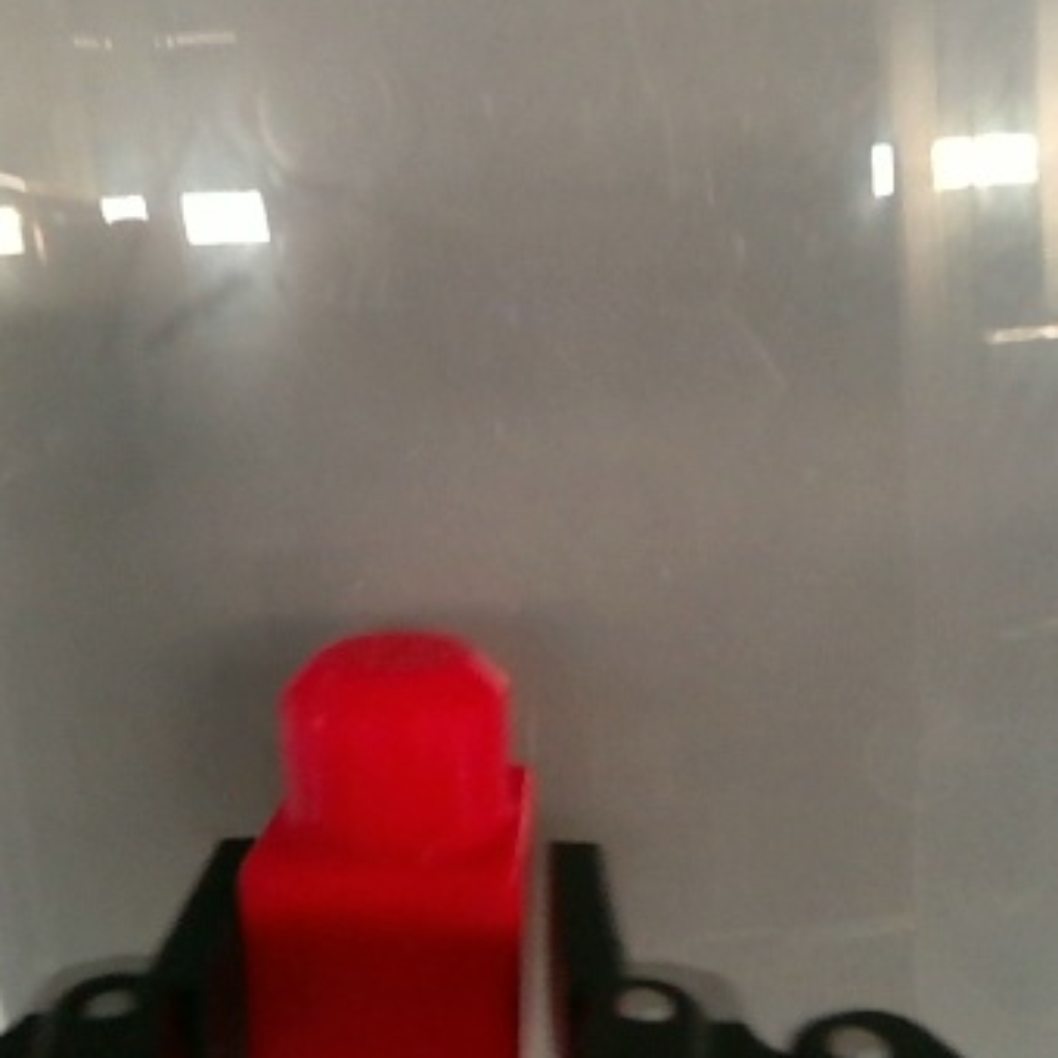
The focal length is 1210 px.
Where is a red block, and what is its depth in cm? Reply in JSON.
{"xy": [386, 941], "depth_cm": 13.2}
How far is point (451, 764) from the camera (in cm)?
13.7
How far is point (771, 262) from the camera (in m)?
0.150
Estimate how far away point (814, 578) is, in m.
0.158
